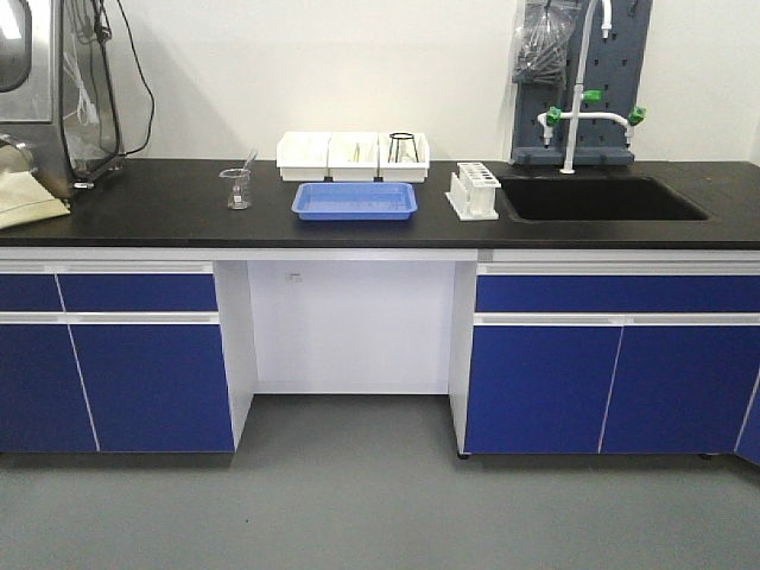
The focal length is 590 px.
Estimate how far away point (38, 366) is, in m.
1.616
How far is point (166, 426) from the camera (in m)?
1.716
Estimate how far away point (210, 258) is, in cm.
147.1
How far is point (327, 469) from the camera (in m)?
1.786
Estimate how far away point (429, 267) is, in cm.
185.6
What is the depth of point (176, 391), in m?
1.660
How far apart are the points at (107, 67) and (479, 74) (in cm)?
124.9
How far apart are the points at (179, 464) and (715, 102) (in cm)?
211.9
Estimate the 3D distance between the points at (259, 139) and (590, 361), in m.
1.309
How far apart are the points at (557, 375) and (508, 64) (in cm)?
101.3
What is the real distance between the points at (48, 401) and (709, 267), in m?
1.831
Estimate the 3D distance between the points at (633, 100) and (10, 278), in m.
1.963
